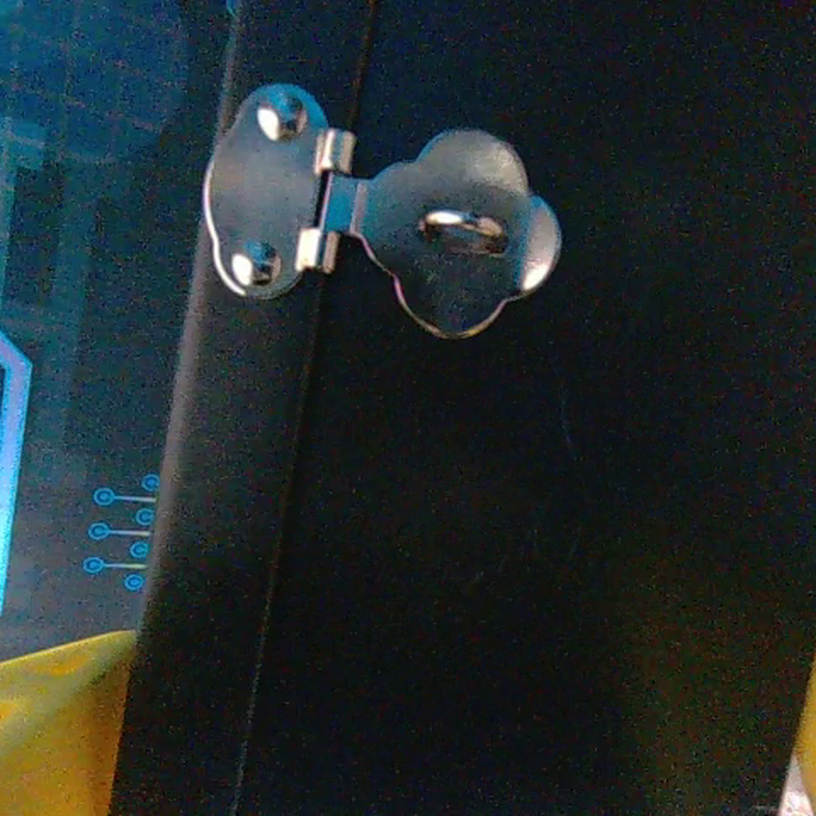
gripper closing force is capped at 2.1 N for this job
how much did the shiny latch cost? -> i can't tell what it cost from a photo.
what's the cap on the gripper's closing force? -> the closing force is capped at 2.1 N.
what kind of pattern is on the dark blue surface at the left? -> it has a circuit-board style design with light blue lines and small circles.
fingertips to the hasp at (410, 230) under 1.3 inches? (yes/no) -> no
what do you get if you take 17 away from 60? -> 60 minus 17 is 43.
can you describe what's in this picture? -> it's a close-up of a shiny metal hasp on a black surface, with a blue printed background on the left and something yellow at the lower corner.
